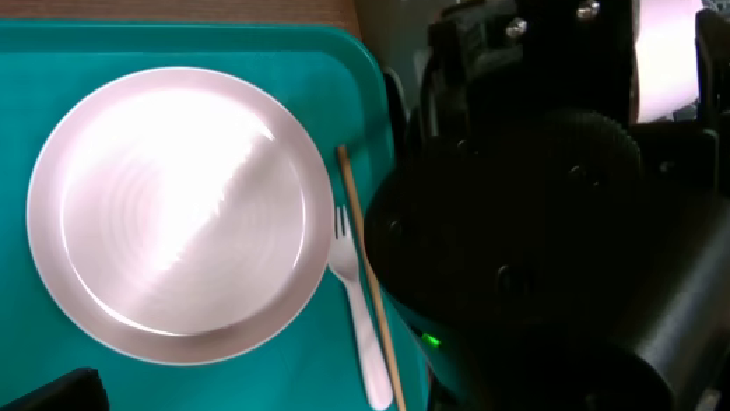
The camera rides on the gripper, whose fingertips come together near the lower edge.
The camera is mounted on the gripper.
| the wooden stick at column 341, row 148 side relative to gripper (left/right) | right |
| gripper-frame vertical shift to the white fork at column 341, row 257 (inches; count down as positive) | 3.6 |
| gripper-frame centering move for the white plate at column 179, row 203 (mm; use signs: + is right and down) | -93, 41 |
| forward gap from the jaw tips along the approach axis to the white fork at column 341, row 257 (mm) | 221 |
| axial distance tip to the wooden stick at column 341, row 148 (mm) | 261 |
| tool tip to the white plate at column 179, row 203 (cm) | 22.7 |
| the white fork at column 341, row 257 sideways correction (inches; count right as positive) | 0.5 |
